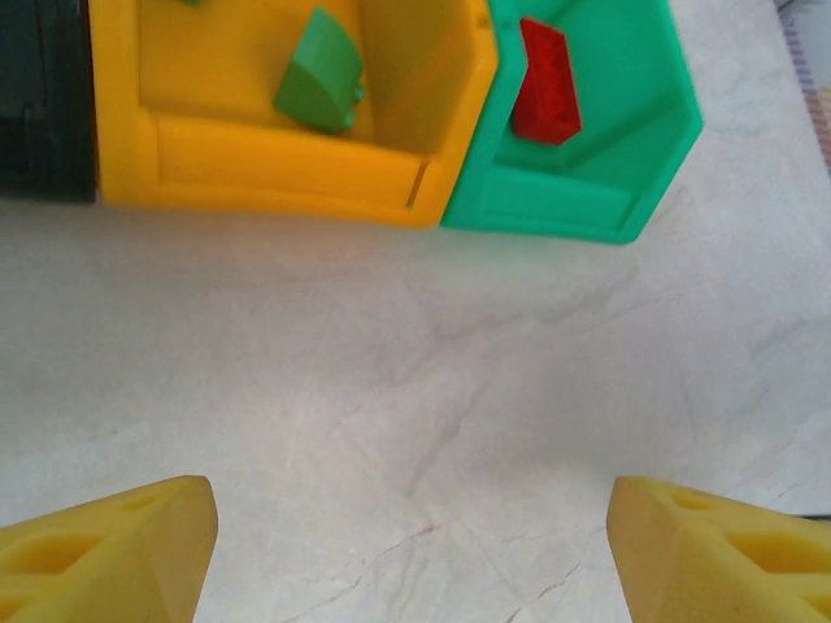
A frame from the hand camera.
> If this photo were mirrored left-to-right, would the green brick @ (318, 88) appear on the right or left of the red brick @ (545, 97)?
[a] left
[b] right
[b] right
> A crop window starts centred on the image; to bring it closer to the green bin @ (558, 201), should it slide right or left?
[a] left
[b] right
[b] right
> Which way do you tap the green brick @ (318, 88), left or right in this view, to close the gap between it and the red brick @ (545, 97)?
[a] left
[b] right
[b] right
